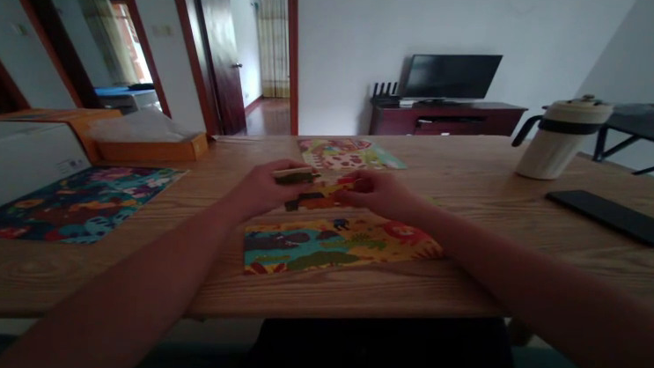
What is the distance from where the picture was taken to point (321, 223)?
416 mm

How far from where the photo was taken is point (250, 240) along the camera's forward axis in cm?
36.6

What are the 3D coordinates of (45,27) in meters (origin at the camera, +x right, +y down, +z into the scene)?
(-2.073, -1.528, 1.972)

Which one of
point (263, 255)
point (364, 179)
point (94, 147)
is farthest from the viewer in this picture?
point (94, 147)

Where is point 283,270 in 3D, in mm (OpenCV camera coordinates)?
(-52, 136, 319)

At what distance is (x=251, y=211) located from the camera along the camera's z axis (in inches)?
12.73

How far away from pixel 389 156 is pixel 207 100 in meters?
2.535

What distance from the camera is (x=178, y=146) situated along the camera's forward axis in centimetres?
63.8

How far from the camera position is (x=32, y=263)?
0.975ft

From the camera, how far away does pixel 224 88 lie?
2.971 meters

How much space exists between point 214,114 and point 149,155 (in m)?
2.463

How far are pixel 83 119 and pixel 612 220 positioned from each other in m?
1.030

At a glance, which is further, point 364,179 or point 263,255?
point 364,179

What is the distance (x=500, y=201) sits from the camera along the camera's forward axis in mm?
517

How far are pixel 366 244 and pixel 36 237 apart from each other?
458mm

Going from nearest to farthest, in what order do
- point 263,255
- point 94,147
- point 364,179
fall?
point 263,255, point 364,179, point 94,147

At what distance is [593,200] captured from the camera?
0.537 metres

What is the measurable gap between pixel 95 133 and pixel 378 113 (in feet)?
8.385

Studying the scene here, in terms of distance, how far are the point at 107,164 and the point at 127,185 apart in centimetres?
18.2

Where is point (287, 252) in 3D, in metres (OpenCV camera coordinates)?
(-0.052, 0.118, 0.349)

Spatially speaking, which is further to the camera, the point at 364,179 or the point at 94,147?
the point at 94,147

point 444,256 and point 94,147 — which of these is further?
point 94,147

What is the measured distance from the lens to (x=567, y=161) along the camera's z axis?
599 millimetres
